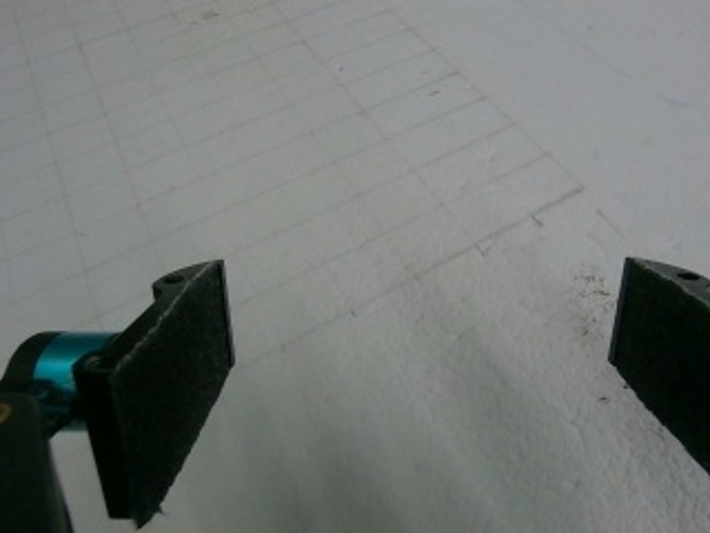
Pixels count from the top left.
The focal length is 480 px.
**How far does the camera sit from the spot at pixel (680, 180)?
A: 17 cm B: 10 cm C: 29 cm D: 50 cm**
A

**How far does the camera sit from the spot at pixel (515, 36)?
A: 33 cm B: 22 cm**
B

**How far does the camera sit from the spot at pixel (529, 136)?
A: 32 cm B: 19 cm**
B

